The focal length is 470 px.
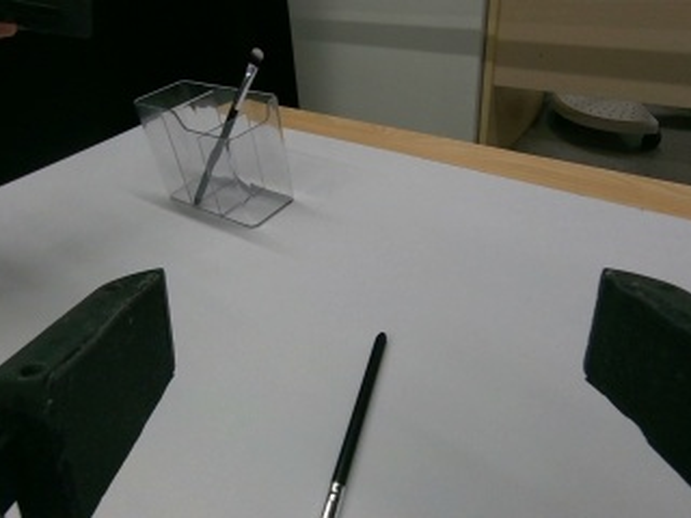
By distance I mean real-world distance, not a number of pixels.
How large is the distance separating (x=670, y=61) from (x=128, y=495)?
1445 mm

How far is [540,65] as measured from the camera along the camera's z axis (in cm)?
135.5

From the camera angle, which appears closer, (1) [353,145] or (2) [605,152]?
(1) [353,145]

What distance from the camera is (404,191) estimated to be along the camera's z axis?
0.44 meters

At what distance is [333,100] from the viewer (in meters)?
1.80

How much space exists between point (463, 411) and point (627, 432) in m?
0.08

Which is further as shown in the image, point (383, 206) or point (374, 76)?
point (374, 76)

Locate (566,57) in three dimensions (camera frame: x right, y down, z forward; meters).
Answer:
(0.610, -0.558, 1.300)

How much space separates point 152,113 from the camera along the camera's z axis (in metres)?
0.41

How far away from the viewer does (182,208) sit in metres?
0.46

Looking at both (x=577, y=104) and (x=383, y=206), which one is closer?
(x=383, y=206)

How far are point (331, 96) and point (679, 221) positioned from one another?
1577mm

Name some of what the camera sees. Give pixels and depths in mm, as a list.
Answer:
- holder (236, 167): 382 mm

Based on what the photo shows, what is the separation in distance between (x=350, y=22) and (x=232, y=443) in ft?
5.28

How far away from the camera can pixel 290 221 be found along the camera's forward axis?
41.9 cm

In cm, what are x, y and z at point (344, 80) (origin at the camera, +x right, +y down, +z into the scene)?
(-0.5, -65.5, 172.1)

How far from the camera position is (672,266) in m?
0.33

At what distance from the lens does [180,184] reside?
0.44 metres
